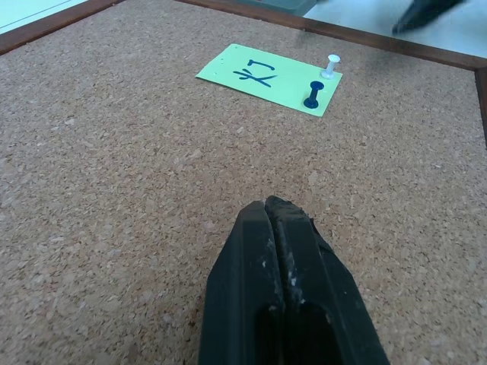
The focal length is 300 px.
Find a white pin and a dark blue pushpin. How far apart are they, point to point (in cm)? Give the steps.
White pin: at (330, 67), depth ≈ 16.9 cm
Dark blue pushpin: at (313, 94), depth ≈ 14.9 cm
Gap in the image plane ≈ 2.6 cm
Depth gap = 16.9 - 14.9 = 2.0 cm
Straight-line distance = √(gap in the image plane² + depth gap²) = √(2.6² + 2.0²) = 3.3 cm
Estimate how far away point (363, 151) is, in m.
0.133
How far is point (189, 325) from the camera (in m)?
0.081
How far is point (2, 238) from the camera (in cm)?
9.5
